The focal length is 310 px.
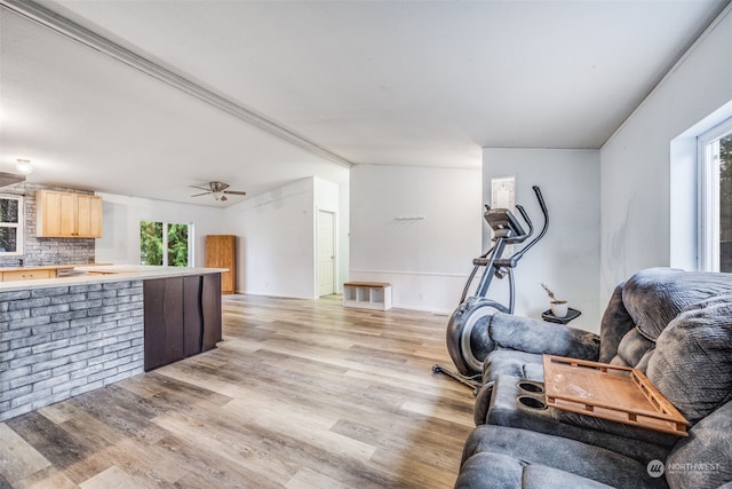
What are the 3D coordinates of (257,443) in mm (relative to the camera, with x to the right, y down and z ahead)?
(-631, 1162, 1805)

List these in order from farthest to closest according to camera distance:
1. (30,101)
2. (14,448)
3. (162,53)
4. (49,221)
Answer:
(49,221), (30,101), (162,53), (14,448)

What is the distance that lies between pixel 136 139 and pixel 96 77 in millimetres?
1434

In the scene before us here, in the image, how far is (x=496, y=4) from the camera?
155 cm

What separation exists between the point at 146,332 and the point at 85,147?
8.97 feet

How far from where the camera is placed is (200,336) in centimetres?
335

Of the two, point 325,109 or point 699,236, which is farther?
point 325,109

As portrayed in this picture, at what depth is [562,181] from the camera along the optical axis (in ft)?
12.2

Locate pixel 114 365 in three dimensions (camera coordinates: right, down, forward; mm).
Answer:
(-2140, 1033, 2635)

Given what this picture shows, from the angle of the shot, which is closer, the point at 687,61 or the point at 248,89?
the point at 687,61

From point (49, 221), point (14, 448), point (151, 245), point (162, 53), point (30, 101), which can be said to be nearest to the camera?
point (14, 448)

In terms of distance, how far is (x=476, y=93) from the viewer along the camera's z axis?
98.3 inches

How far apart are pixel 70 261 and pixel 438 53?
696 cm

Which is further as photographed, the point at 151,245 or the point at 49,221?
the point at 151,245

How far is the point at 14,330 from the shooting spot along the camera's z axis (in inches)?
83.4

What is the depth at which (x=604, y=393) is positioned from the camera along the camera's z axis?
3.63 ft

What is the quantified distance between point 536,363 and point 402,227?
4.05 meters

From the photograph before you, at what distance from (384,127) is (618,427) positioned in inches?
129

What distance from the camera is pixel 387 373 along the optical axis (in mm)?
2785

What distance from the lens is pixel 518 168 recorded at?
3.88m

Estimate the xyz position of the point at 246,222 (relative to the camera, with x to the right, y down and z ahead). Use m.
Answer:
(-2.96, -0.54, 7.66)

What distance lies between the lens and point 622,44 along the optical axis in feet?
5.69

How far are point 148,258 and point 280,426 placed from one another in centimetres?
642
